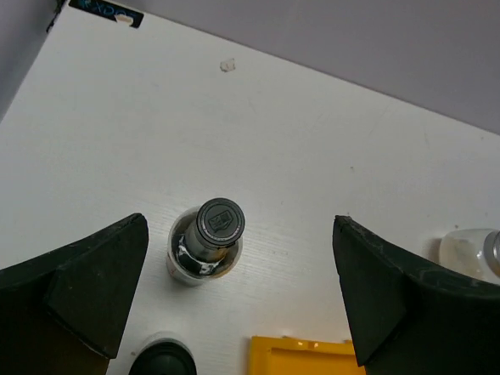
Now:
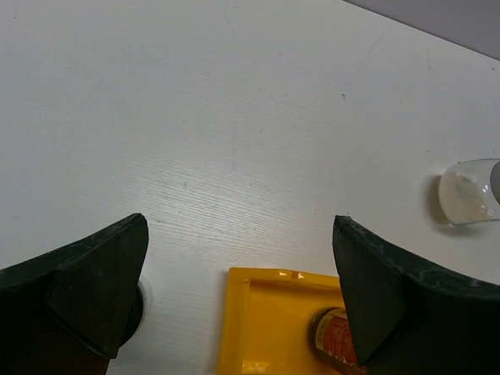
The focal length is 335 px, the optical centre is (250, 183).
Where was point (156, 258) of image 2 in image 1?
[193, 322]
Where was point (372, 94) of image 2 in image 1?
[378, 166]
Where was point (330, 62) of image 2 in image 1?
[341, 138]
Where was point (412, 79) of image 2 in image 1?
[412, 151]
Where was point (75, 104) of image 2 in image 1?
[122, 182]
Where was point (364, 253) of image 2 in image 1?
on the gripper
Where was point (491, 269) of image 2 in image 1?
hidden
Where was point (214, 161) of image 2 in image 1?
hidden
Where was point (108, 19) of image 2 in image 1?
[150, 106]
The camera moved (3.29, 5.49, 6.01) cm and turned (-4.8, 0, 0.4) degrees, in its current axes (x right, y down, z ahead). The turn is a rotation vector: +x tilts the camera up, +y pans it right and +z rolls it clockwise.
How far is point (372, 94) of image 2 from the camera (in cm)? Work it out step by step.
Same point in image 1: (378, 166)
Lens distortion: small
Corrected for the turn = (378, 166) rotated by (4.8, 0, -0.4) degrees = (379, 137)
Parallax in y = 137 - 94 = 43 px
Pixels from centre = 137 - 183 = -46 px
Depth = (focal length · move down - pixels from centre · move ahead) / parallax = (335 · 5.49 - (-46) · 6.01) / 43 = (1839.15 - (-276.46)) / 43 = 2115.61 / 43 = 49.2 cm
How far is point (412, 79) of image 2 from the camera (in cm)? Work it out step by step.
Same point in image 1: (412, 151)
Lens distortion: small
Corrected for the turn = (412, 151) rotated by (4.8, 0, -0.4) degrees = (414, 121)
Parallax in y = 121 - 79 = 42 px
Pixels from centre = 121 - 183 = -62 px
Depth = (focal length · move down - pixels from centre · move ahead) / parallax = (335 · 5.49 - (-62) · 6.01) / 42 = (1839.15 - (-372.62)) / 42 = 2211.77 / 42 = 52.7 cm
